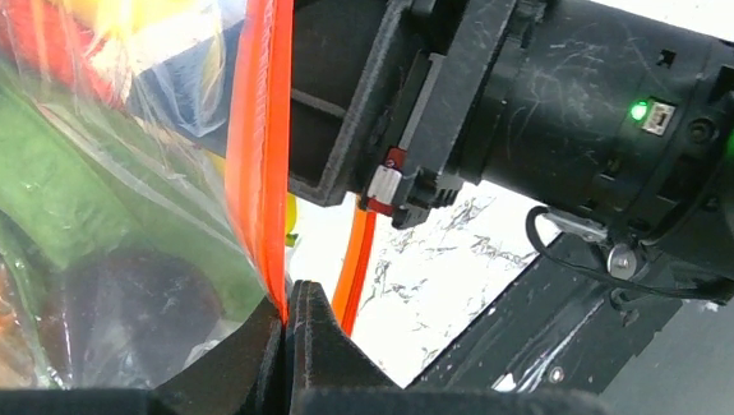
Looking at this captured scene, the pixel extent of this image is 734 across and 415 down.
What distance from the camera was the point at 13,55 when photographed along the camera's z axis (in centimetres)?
21.8

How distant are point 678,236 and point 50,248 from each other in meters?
0.230

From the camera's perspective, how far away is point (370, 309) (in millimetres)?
333

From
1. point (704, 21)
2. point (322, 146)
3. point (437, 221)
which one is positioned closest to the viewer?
point (322, 146)

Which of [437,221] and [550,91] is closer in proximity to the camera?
[550,91]

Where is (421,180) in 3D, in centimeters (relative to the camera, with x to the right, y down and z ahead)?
(1.4, -0.7, 14.3)

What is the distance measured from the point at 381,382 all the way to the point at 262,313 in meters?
0.041

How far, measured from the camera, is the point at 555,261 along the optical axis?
0.388m

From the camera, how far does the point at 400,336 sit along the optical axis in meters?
0.343

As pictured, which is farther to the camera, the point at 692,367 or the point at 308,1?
the point at 692,367

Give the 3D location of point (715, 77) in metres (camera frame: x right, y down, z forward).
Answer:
(0.081, -0.030, 0.137)

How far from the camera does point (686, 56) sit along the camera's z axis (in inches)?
5.50

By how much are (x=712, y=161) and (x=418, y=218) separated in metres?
0.073

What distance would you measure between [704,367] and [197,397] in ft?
1.735

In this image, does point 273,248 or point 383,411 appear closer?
point 383,411

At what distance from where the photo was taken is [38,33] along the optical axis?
21.8 cm

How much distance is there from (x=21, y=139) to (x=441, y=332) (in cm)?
26.0

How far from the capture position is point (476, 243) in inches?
14.54

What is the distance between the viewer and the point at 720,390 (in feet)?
1.640

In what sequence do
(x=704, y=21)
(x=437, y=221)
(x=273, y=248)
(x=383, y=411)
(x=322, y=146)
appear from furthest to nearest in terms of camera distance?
1. (x=704, y=21)
2. (x=437, y=221)
3. (x=322, y=146)
4. (x=273, y=248)
5. (x=383, y=411)

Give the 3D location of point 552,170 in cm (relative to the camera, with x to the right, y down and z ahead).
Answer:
(4.8, -1.0, 14.9)

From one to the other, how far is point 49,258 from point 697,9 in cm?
50.3

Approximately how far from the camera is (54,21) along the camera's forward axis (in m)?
0.218
